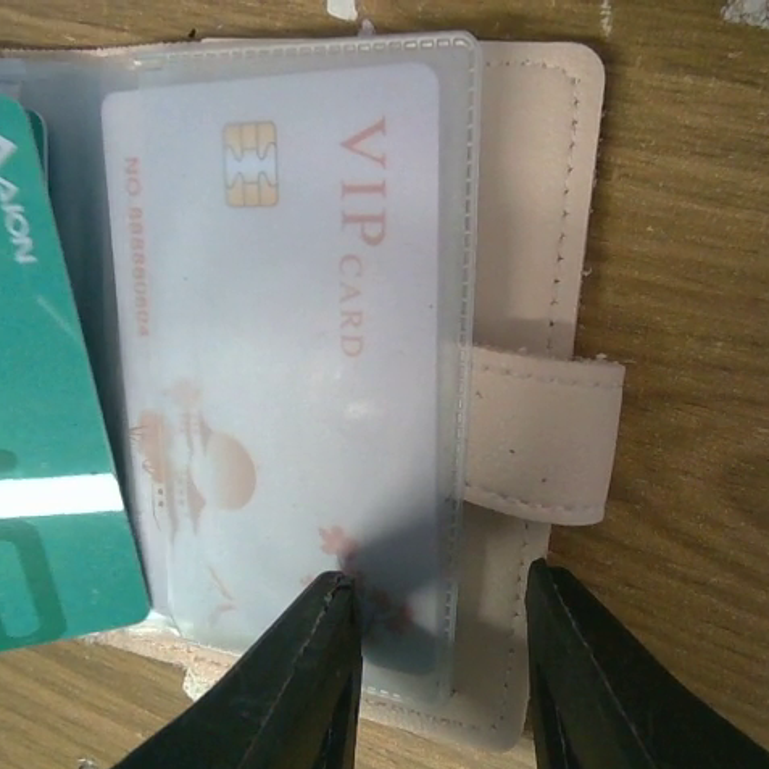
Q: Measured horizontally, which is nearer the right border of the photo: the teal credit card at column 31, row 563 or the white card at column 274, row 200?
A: the white card
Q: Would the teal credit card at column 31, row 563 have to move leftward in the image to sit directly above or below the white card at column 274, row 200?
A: no
